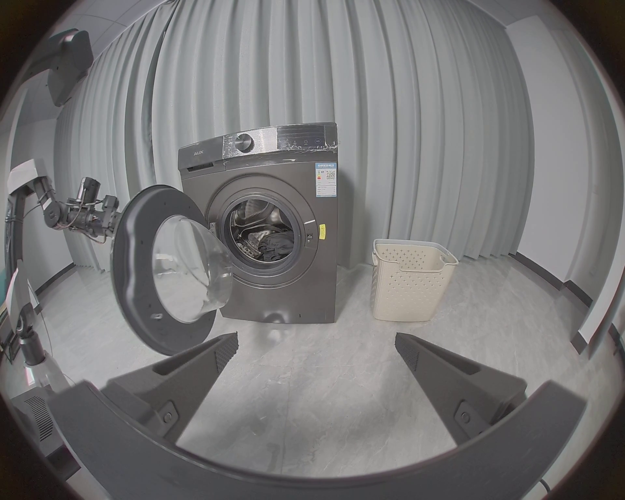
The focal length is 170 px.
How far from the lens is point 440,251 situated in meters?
0.748

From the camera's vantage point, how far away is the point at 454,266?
1.926 feet

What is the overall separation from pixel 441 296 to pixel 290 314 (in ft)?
2.344

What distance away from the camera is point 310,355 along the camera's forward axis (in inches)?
25.06

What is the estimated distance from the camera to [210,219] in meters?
0.590

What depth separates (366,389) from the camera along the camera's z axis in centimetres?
48.3

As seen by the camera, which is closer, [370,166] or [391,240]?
[391,240]

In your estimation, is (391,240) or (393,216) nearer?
(391,240)

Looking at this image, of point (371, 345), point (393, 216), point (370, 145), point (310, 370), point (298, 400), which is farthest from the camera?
point (393, 216)

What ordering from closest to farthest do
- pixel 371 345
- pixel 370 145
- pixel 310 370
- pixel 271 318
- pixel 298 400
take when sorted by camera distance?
pixel 298 400 < pixel 310 370 < pixel 371 345 < pixel 271 318 < pixel 370 145

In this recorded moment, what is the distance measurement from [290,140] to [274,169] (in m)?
0.104

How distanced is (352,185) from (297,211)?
0.600 metres

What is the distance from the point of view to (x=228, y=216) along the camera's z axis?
58.7 cm

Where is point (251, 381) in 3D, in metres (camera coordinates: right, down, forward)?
(-0.235, 0.503, 0.520)

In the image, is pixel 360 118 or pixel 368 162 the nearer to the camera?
pixel 360 118

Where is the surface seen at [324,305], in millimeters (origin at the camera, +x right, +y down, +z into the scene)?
(51, 245, 728)

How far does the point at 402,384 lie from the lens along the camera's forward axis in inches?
18.75

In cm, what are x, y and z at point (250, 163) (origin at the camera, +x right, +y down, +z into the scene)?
(-20.0, -27.9, 49.3)

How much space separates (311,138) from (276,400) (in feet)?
2.862

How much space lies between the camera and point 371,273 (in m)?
1.190

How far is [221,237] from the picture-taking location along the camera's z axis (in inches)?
24.28

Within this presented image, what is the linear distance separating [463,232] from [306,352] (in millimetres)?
1482

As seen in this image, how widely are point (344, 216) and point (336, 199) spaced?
1.944 ft
